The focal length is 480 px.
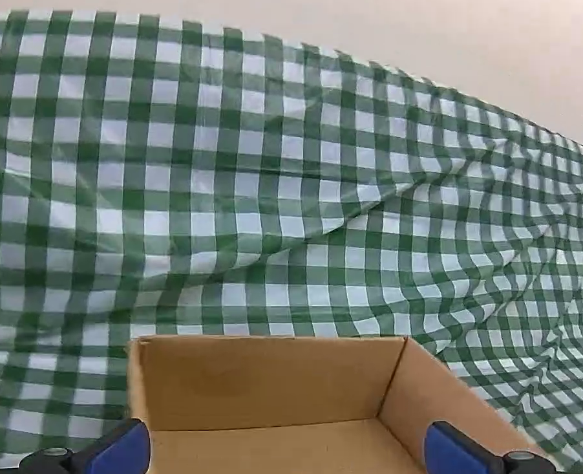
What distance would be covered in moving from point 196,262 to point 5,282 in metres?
0.251

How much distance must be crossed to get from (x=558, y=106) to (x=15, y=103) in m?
1.090

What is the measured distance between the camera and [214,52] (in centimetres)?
64.0

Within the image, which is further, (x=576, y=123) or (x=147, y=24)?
(x=576, y=123)

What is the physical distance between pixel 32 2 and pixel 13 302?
0.426 meters

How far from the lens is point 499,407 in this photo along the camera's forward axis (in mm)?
624

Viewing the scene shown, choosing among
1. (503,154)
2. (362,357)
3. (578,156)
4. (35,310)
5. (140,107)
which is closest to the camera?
(362,357)

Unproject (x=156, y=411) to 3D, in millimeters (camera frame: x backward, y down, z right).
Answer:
(-405, 156, -124)

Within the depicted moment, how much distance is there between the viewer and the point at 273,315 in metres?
0.662

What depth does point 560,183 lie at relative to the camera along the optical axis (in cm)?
95.0

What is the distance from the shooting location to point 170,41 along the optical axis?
614 millimetres

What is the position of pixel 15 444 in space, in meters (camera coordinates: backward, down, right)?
(-0.366, 0.185, -0.262)

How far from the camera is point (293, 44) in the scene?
27.50 inches

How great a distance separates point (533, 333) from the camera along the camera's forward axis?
0.845m

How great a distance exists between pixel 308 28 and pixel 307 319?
459mm

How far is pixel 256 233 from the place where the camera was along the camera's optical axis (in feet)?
2.116

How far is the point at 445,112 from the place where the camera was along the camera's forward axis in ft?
2.650

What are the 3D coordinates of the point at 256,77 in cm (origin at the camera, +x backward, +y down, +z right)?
(-66.3, -22.9, -4.9)

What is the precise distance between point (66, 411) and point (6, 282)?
198 millimetres

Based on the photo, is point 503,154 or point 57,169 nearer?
point 57,169

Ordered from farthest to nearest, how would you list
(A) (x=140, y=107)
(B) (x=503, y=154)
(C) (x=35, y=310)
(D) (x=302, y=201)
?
(B) (x=503, y=154) → (D) (x=302, y=201) → (A) (x=140, y=107) → (C) (x=35, y=310)

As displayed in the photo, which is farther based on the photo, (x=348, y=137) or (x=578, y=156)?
(x=578, y=156)

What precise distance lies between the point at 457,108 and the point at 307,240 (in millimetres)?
396
